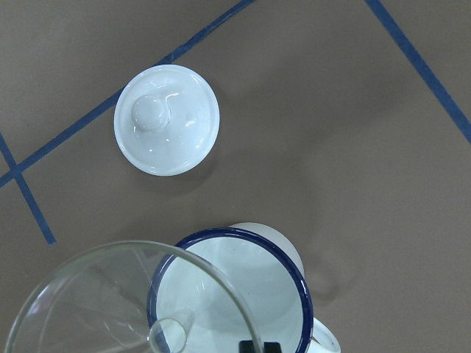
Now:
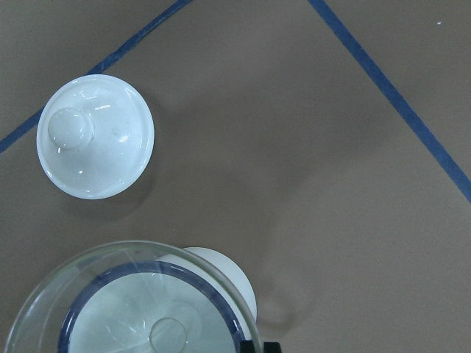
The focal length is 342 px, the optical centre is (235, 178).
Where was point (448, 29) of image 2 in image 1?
out of view
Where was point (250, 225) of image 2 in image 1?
[302, 205]
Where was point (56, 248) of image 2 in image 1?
[126, 217]
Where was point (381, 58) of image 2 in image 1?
[433, 57]
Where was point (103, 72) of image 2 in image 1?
[173, 62]
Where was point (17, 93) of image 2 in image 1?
[94, 78]
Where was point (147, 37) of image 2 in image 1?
[214, 31]
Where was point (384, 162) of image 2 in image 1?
[430, 153]
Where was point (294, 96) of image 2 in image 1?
[348, 90]
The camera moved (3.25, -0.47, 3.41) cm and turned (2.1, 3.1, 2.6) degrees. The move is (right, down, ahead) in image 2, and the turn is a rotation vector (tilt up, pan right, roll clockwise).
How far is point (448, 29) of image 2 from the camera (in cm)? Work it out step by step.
Same point in image 1: out of view, so can't triangulate
Depth ≈ 26.0 cm
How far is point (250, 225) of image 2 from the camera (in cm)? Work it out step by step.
Same point in image 1: (302, 205)
Lens distortion: small
With the camera's turn undone = (302, 205) rotated by (-2.1, -3.1, -2.6) degrees = (285, 215)
Disparity in x = 285 − 250 = 35 px
Pixels from centre = 285 − 235 = 50 px
Depth = (focal length × move right − pixels from centre × move ahead) ÷ disparity = (342 × 3.25 − 50 × 3.41) ÷ 35 = (1111.5 − 170.5) ÷ 35 = 941 ÷ 35 = 26.9 cm
